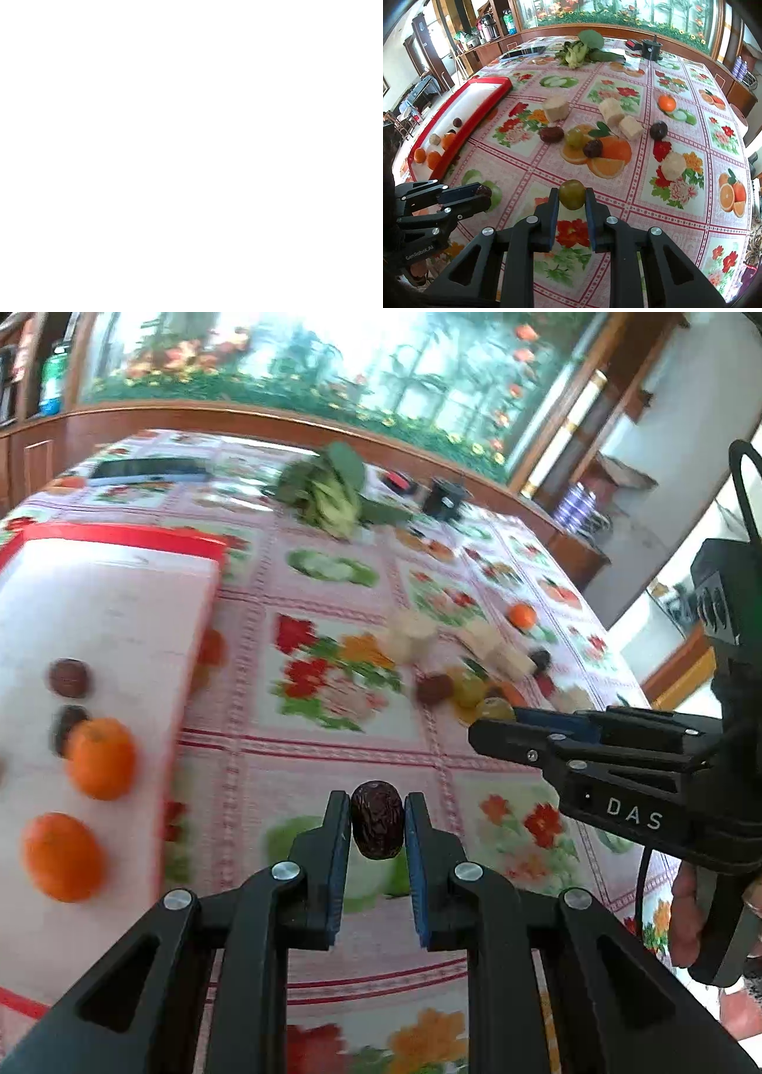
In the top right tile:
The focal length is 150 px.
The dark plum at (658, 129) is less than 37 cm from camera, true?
Yes
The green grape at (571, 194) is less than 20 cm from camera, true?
Yes
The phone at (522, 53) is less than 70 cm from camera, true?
Yes
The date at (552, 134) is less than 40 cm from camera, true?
Yes
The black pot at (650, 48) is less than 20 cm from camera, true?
No
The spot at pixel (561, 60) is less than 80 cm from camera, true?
Yes
